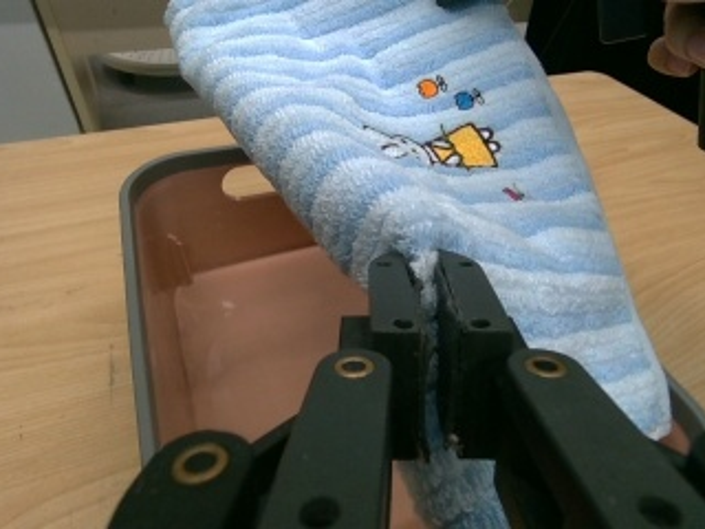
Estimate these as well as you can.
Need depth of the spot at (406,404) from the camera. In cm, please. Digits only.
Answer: 8.1
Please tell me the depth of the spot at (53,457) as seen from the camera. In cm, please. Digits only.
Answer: 23.9
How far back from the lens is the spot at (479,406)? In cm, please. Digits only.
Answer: 8.0
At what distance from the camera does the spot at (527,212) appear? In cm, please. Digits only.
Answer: 17.0
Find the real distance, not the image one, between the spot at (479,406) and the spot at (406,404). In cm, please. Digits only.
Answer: 1.2
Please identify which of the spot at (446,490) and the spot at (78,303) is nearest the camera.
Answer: spot at (446,490)
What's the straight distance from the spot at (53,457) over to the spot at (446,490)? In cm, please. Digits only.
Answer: 22.5
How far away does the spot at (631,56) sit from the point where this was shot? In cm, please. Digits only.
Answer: 120.5
